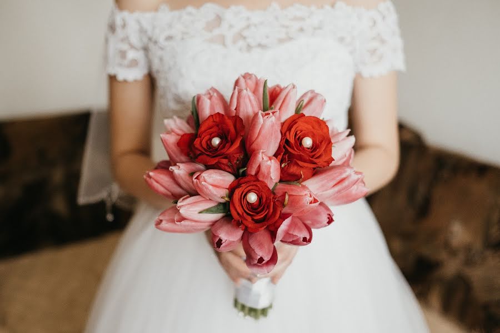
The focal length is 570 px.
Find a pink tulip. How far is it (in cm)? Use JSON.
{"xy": [337, 185], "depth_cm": 68.6}
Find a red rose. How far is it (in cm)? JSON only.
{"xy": [303, 147], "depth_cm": 65.6}
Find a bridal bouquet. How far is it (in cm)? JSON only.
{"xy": [254, 170], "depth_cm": 64.9}
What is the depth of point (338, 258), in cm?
94.2
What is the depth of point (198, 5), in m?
0.975
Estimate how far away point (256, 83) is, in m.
0.720
